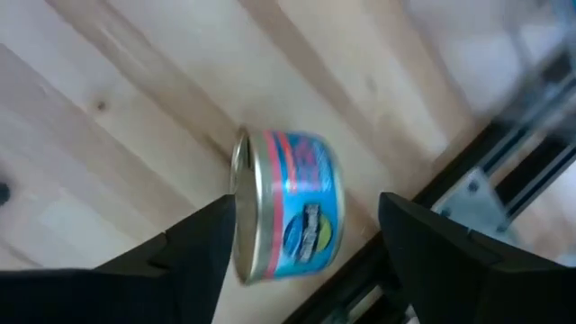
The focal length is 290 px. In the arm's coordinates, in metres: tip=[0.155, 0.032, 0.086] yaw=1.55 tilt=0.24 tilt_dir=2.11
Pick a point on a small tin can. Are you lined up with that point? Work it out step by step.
Small tin can: pixel (287, 206)
Spot straight below the gripper: (304, 195)
Gap right in the picture ≈ -0.008 m
Gap up in the picture ≈ -0.003 m
Picture right, in the arm's axes = (cos(yaw), sin(yaw)) = (cos(1.55), sin(1.55)) = (0.021, 1.000)
Picture up, in the arm's axes = (-sin(yaw), cos(yaw)) = (-1.000, 0.021)
Move = gap right × picture right + gap up × picture up = -0.008 × (0.021, 1.000) + (-0.003) × (-1.000, 0.021) = (0.003, -0.008) m
Target = tip + move = (0.155, 0.032) + (0.003, -0.008) = (0.158, 0.024) m
Distance to move = √(0.003² + (-0.008)²) = 0.009 m
Lined up (within 0.02 m)? 0.009 < 0.02, so yes
